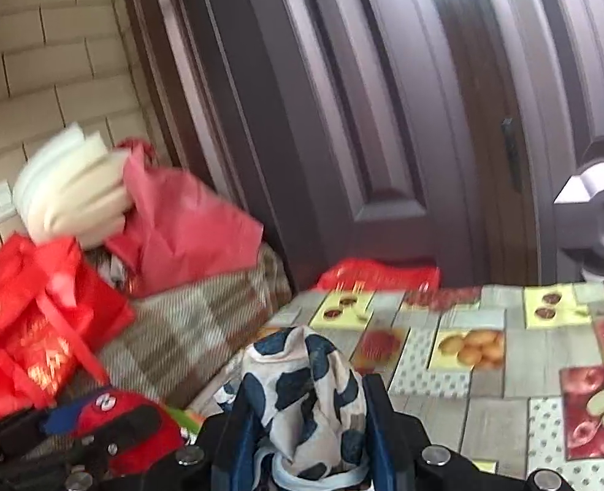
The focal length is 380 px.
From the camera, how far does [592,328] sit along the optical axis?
45.6cm

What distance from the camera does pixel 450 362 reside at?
520 mm

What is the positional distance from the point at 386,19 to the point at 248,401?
912 mm

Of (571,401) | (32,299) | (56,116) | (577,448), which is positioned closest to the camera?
(577,448)

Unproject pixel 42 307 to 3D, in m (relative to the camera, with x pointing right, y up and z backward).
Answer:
(-0.416, -0.087, -0.495)

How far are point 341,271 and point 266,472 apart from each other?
98.9 cm

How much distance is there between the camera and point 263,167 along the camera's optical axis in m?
0.935

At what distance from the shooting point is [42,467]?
12.0 centimetres

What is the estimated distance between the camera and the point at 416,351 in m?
0.569

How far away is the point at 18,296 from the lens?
19.17 inches

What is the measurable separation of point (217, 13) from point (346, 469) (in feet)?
3.317

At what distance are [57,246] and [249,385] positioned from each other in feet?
2.111

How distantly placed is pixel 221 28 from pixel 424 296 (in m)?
0.797

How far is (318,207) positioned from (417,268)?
331 mm

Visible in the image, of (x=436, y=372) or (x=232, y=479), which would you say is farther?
(x=436, y=372)

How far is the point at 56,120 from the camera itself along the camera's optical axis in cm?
81.5

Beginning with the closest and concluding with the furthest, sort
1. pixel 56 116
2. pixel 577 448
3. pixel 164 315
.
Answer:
pixel 577 448 < pixel 164 315 < pixel 56 116

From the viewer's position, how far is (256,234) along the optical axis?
2.746 feet

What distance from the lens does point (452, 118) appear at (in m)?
0.781

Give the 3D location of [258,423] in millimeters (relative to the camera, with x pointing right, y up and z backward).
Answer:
(-12, -46, -91)

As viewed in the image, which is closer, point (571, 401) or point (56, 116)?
point (571, 401)

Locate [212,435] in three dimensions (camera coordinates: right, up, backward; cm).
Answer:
(-2.3, -4.7, -8.4)

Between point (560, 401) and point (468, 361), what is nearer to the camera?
point (560, 401)
